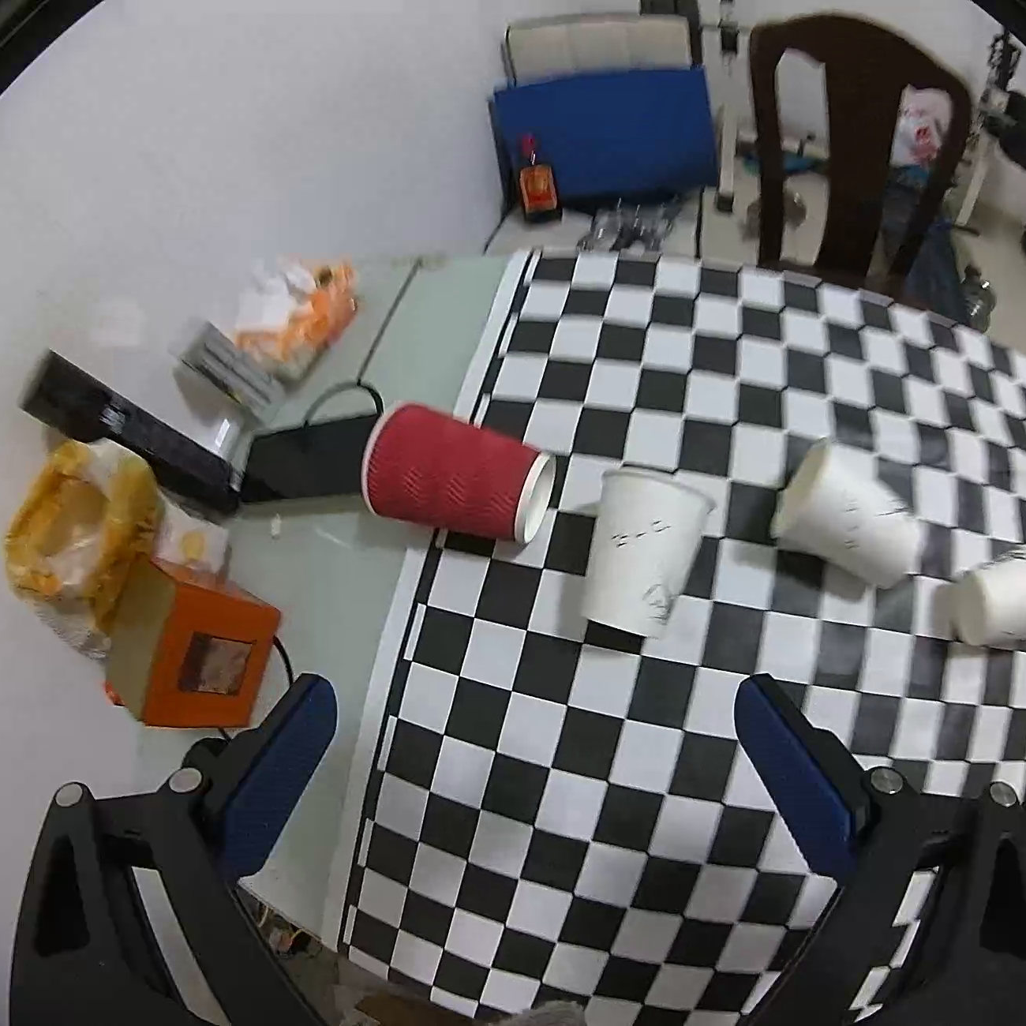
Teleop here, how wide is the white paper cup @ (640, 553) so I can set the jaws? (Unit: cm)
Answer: 6.2cm
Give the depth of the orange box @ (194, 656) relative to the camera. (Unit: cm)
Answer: I'd say 29.5cm.
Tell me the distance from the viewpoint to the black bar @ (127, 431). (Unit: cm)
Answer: Roughly 28.1cm.
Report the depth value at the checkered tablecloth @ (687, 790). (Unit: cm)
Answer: Its depth is about 27.4cm.
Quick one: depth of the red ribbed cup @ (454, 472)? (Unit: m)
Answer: Estimated at 0.299m.
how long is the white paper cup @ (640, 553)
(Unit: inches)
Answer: Around 3.7in, longest side.
